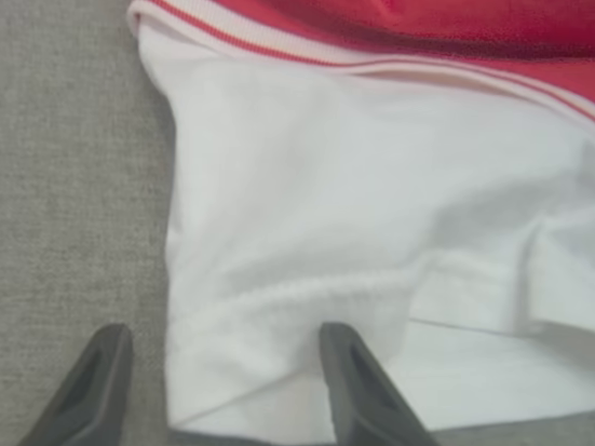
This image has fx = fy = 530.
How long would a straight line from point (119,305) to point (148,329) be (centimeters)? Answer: 0.8cm
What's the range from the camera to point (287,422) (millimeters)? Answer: 102mm
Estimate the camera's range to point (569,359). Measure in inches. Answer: 5.1in
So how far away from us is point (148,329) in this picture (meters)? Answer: 0.106m
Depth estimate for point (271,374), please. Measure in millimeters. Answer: 102mm
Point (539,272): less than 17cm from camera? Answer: yes
